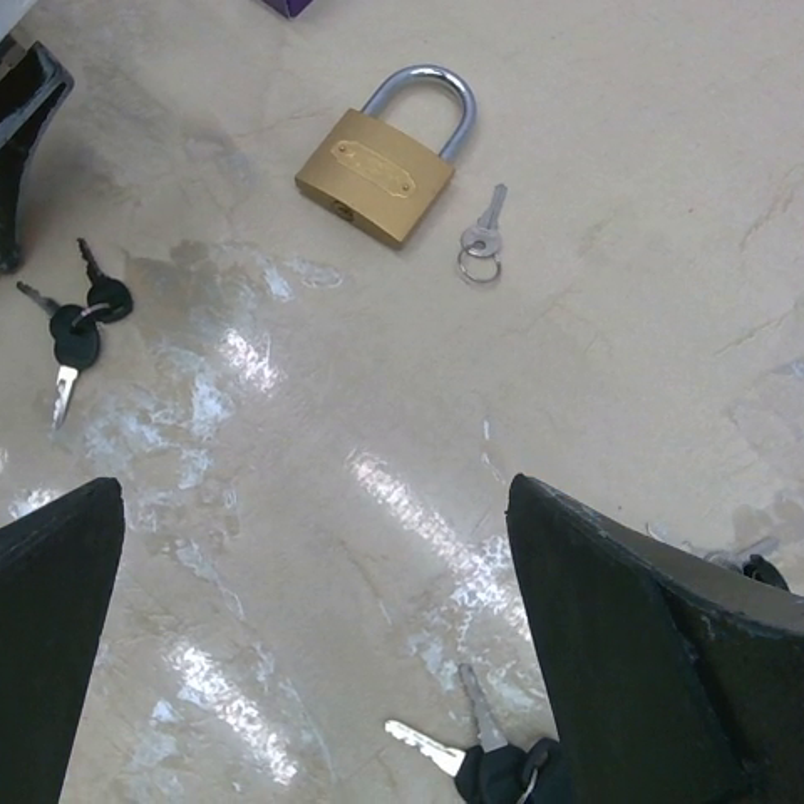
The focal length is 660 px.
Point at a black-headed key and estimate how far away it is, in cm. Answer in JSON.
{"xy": [77, 342], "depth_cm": 33.1}
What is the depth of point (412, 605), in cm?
30.5
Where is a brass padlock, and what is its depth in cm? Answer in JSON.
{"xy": [371, 175], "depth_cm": 33.3}
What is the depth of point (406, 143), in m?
0.335
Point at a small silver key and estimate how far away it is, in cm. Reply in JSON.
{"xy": [446, 757], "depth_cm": 28.9}
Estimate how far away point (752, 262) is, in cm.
33.1
